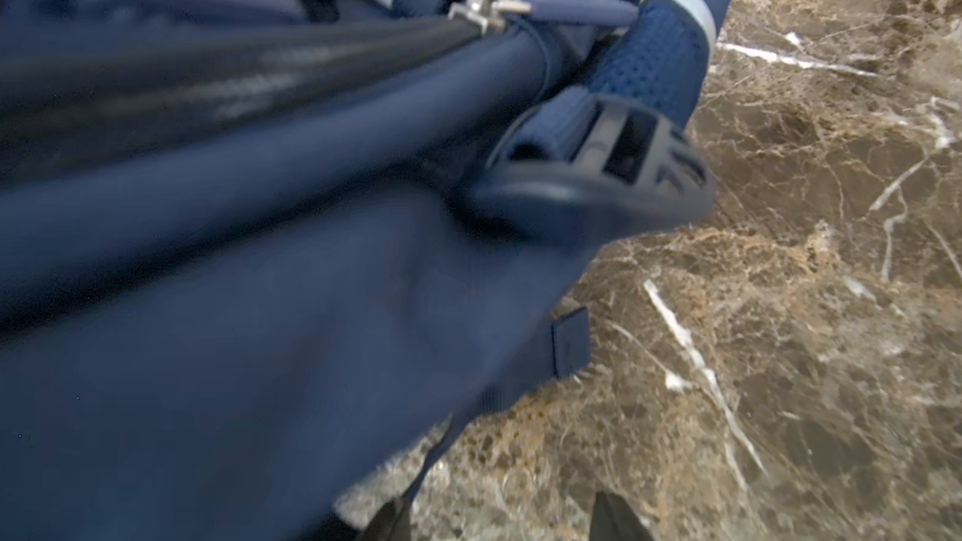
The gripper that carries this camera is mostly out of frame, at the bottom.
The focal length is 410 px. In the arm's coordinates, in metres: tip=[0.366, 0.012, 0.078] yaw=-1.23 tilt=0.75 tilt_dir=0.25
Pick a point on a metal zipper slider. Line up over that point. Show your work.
Metal zipper slider: pixel (550, 6)
Going straight down, the gripper lands at: (488, 478)
Offset right in the image: about 0.005 m
Offset up in the image: about 0.097 m
Image right, in the arm's axes = (cos(yaw), sin(yaw)) = (cos(-1.23), sin(-1.23)) = (0.334, -0.942)
Image up, in the arm's axes = (-sin(yaw), cos(yaw)) = (0.942, 0.334)
Move = offset right * image right + offset up * image up = 0.005 * (0.334, -0.942) + 0.097 * (0.942, 0.334) = (0.093, 0.028) m
Target = tip + move = (0.366, 0.012) + (0.093, 0.028) = (0.459, 0.040) m
Length of the move = sqrt(0.093^2 + 0.028^2) = 0.097 m
Already lined up (within 0.02 m)? 0.097 >= 0.02, so no
